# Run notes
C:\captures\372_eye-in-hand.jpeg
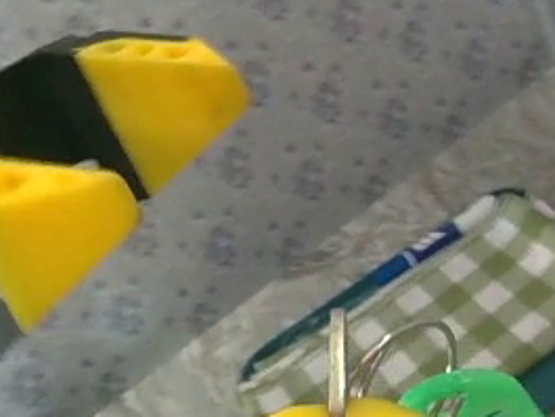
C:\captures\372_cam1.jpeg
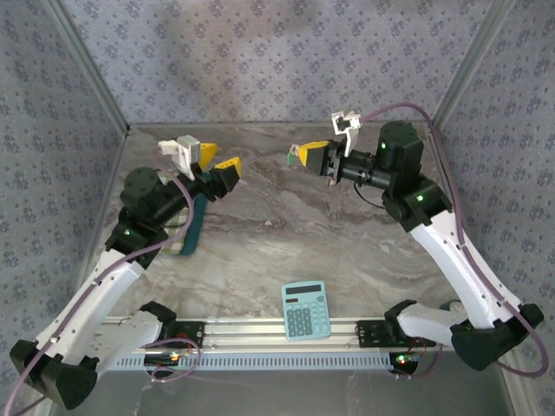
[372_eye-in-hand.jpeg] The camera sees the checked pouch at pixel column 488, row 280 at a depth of 67.8 cm.
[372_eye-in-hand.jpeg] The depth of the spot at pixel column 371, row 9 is 82.3 cm.
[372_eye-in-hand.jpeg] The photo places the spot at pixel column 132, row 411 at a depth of 78.0 cm.
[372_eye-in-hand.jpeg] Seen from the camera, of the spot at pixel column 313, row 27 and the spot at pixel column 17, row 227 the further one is the spot at pixel column 313, row 27.
